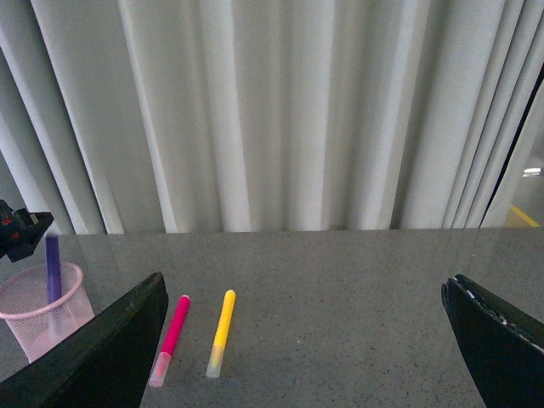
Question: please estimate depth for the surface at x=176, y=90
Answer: 55.9 centimetres.

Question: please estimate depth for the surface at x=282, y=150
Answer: 64.2 centimetres.

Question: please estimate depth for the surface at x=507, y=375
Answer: 7.5 centimetres.

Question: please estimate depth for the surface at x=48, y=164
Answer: 60.2 centimetres.

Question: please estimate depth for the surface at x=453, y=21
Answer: 48.5 centimetres.

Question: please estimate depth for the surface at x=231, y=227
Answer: 68.9 centimetres.

